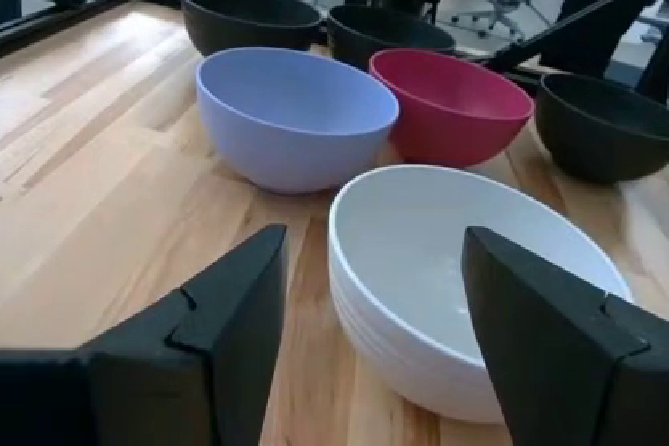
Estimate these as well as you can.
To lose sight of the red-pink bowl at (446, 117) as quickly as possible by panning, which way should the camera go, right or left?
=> Left.
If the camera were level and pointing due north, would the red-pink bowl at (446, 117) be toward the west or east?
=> East.
